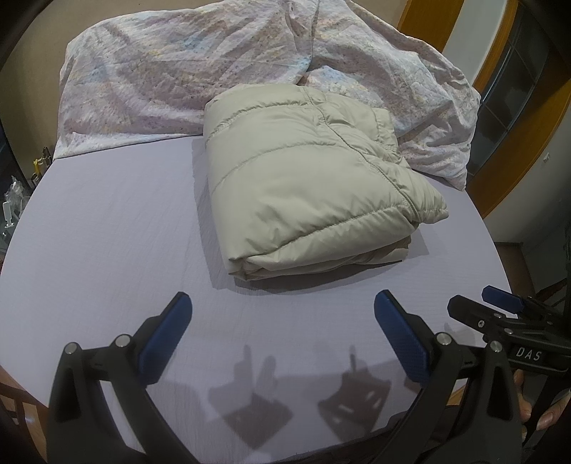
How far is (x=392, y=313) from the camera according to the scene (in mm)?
87

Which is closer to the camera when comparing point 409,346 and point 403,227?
point 409,346

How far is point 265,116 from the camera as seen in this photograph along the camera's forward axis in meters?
0.238

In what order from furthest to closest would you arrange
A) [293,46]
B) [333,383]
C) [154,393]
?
[293,46] → [333,383] → [154,393]

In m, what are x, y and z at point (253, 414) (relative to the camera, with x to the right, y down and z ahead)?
(-0.031, 0.180, 0.160)

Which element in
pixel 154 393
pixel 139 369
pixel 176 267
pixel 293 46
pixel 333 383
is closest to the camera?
pixel 139 369

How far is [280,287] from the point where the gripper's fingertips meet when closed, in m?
0.120

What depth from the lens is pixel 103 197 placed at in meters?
0.254

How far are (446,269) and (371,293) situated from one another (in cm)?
19.5

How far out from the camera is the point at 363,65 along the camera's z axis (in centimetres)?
33.5

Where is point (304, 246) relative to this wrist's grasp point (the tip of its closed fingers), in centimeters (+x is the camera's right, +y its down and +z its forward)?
(1.8, -2.3, 6.2)

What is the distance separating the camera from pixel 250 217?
7.58 inches

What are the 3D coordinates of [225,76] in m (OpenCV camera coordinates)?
(-0.108, -0.286, 0.315)

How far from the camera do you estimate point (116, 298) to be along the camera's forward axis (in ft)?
0.618

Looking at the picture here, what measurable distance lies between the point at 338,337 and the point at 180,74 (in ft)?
1.573

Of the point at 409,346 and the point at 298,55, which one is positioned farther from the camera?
the point at 298,55

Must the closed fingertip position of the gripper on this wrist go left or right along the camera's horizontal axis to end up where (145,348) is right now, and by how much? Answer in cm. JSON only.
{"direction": "left", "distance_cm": 5.0}

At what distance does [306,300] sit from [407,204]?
0.162m

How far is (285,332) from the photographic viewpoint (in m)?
0.219

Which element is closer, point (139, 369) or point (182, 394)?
point (139, 369)

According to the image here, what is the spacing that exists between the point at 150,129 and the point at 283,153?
1.056 feet

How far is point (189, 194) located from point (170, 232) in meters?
0.069

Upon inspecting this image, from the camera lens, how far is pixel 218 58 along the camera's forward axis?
29.0 cm

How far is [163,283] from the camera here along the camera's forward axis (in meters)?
0.216

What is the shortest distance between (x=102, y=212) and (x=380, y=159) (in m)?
0.395

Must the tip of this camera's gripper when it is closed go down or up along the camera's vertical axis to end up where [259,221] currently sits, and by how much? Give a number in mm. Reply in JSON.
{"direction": "up", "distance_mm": 45}

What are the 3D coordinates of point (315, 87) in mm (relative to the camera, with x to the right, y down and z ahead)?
(61, -289, 364)
